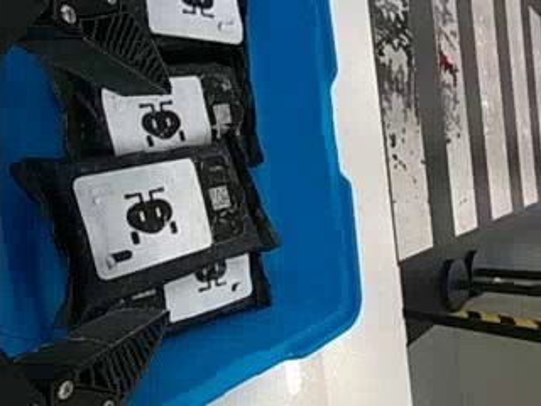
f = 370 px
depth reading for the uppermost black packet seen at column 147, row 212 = 0.21 m.
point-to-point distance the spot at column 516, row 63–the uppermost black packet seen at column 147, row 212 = 4.35 m.
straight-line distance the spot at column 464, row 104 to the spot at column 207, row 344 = 2.82 m.
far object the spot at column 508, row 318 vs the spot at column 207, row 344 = The spot at column 508, row 318.
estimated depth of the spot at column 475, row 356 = 2.12 m.
